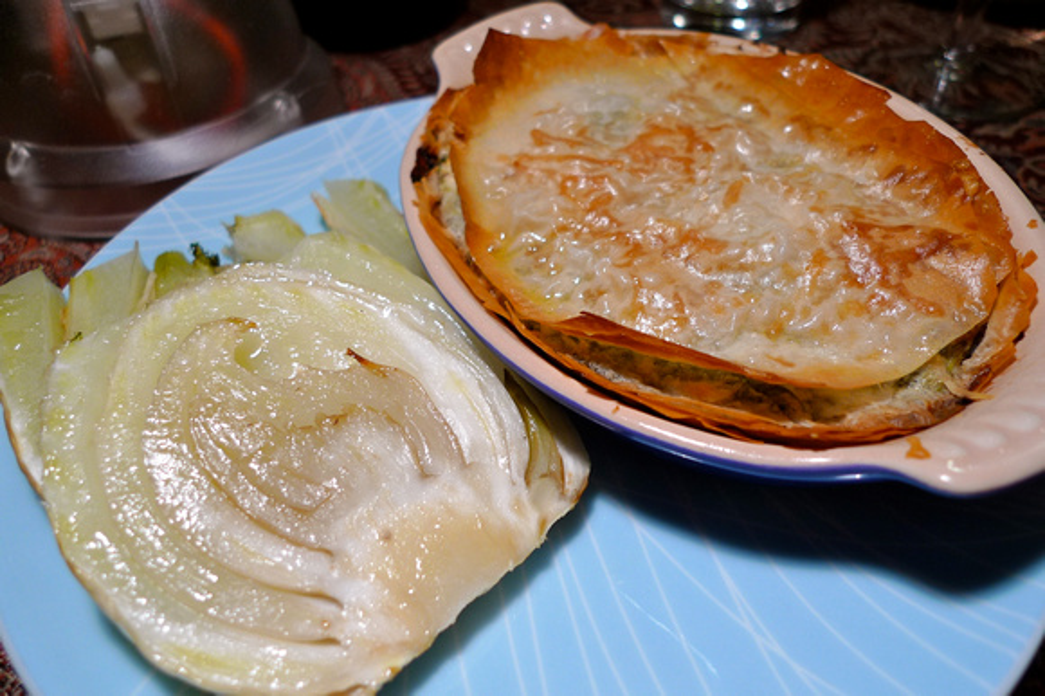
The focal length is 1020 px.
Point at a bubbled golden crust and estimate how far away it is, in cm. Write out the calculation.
Pixel: (723, 233)
Opposite edges: (426, 136), (1020, 330)
Size in pixels = sqrt((1020 - 426)^2 + (330 - 136)^2) = 625 px
Actual size ≈ 14.0 cm
Depth = focal length * actual size / size in pixels = 1020 * 14.0 / 625 = 22.8 cm
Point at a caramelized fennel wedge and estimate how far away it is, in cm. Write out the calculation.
Pixel: (296, 473)
Opposite edges: (47, 473), (582, 473)
Size in pixels = 582 - 47 = 535 px
Actual size ≈ 10.9 cm
Depth = focal length * actual size / size in pixels = 1020 * 10.9 / 535 = 20.8 cm
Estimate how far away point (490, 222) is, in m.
0.241
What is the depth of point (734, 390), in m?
0.208
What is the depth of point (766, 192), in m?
0.232
